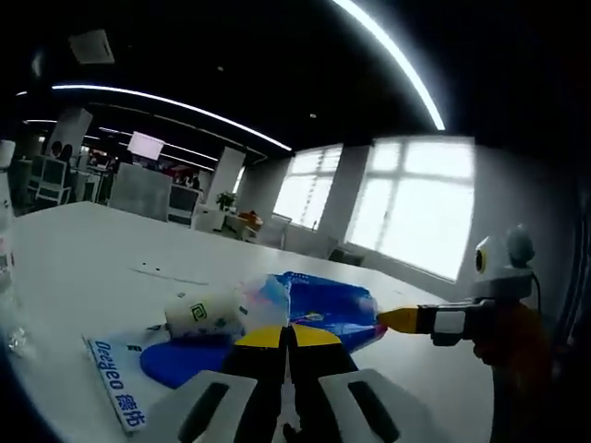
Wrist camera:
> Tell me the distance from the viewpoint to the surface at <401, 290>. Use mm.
I'd estimate 1012 millimeters.
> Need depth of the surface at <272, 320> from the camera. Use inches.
It's roughly 4.9 inches from the lens.
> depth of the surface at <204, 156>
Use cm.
The camera is 505.6 centimeters from the surface at <204, 156>.
